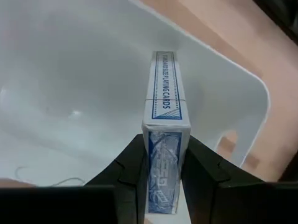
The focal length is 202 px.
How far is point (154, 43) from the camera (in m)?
0.197
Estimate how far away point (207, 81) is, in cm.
21.3
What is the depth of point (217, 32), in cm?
21.5
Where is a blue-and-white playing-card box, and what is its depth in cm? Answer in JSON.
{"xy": [163, 125], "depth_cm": 7.8}
